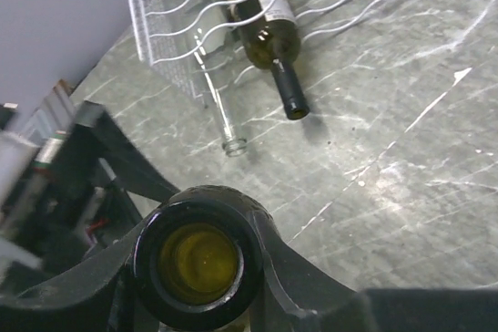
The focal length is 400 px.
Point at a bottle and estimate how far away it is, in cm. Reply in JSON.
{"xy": [269, 36], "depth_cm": 49.4}
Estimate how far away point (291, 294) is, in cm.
7.1
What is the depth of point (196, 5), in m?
0.58
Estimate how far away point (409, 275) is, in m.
0.41
